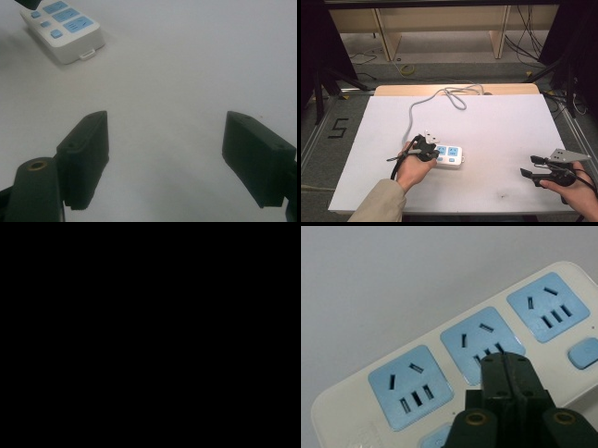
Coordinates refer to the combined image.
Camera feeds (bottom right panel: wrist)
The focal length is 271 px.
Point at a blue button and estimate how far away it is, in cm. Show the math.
Location: (587, 353)
Opposite edges: (579, 342), (594, 363)
Apparent size = sqrt((594 - 579)**2 + (363 - 342)**2) = 26 px
True size ~ 1.3 cm
Depth = focal length * true size / apparent size = 271 * 1.3 / 26 = 13.6 cm
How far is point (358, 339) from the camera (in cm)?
17.9
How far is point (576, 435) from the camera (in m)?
0.064
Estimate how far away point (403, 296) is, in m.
0.190
